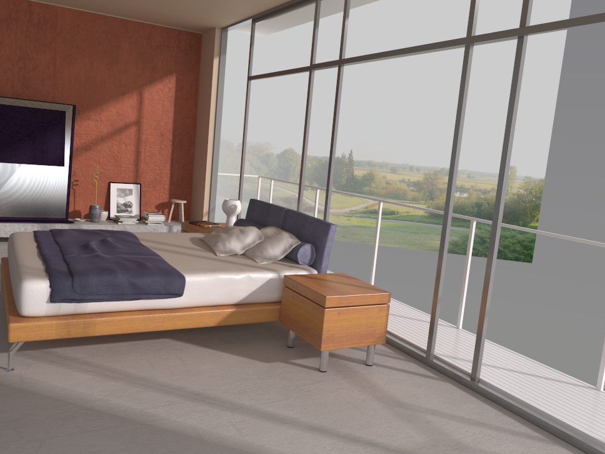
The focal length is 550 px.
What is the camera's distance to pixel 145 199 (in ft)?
27.6

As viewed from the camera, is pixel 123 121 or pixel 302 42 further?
pixel 302 42

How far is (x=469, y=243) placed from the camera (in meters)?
4.87

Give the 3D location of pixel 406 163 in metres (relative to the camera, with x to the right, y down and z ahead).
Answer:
(4.55, -2.77, 24.23)

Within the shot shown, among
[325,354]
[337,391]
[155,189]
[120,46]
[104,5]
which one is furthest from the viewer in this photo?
[155,189]

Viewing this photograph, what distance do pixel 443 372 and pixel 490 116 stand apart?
2131cm

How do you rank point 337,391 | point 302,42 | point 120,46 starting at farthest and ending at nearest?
point 302,42 → point 120,46 → point 337,391

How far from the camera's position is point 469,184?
78.3ft

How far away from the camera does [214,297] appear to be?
13.6 feet

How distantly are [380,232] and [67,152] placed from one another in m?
18.6

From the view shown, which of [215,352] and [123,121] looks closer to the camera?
[215,352]

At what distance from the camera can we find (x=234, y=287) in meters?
4.21

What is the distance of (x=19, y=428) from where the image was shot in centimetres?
282

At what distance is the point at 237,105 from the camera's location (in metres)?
25.3

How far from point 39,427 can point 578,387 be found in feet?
11.2

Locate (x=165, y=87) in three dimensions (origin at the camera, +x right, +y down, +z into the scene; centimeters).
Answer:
(-205, -208, 830)

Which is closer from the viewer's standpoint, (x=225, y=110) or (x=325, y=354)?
(x=325, y=354)

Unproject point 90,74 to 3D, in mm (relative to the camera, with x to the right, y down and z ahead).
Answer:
(-2963, -2140, 7769)

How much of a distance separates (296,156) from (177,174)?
16.7 metres

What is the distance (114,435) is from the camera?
2839 mm

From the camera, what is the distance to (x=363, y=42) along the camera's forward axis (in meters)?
24.0

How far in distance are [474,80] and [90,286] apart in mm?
22472

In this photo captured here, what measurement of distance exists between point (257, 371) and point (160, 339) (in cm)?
91
